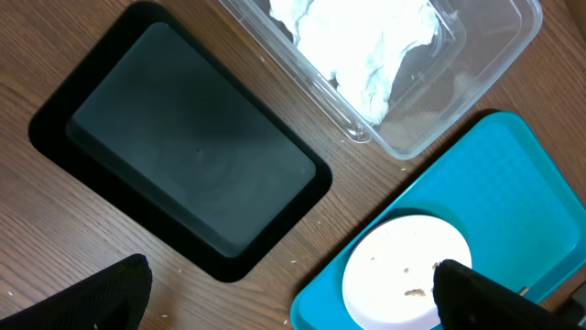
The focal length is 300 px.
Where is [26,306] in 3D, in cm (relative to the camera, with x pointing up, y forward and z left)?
(-16.8, 35.4, 32.3)

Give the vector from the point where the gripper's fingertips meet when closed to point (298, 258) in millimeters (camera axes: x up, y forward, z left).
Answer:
(-87, 300, -5)

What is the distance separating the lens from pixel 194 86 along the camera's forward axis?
1.078ft

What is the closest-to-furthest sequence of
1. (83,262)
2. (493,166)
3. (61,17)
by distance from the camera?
(61,17) → (83,262) → (493,166)

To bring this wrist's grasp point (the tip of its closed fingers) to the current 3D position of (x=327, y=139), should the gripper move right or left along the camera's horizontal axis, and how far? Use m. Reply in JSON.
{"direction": "right", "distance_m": 0.041}

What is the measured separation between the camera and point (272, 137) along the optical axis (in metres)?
0.354

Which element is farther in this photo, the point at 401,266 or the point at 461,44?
the point at 401,266

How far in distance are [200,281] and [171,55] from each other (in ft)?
0.904

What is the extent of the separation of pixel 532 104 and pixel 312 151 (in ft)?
1.017

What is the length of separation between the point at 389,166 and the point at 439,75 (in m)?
0.128

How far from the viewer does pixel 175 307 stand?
38.5cm

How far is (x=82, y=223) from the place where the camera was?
1.124 feet

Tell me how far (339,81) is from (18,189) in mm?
377

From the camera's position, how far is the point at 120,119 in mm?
325

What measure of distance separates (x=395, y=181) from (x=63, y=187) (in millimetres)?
397

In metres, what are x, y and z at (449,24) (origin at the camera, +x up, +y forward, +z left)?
(0.172, 0.355, -0.186)

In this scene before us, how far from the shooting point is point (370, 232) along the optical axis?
387mm

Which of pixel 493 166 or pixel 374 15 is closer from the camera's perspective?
pixel 374 15

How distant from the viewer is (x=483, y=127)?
39.3cm

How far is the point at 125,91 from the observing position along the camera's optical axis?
319mm

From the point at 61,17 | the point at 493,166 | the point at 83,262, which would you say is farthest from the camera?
the point at 493,166

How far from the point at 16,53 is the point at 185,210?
0.231 m

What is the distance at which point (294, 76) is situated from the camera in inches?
13.48

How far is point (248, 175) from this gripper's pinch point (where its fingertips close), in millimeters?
272

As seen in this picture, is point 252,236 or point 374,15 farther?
point 252,236

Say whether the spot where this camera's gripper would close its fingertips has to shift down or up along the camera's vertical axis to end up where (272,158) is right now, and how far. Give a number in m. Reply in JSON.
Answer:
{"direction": "up", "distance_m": 0.044}

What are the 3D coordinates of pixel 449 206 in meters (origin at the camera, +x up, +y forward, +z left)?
(-0.056, 0.412, -0.215)
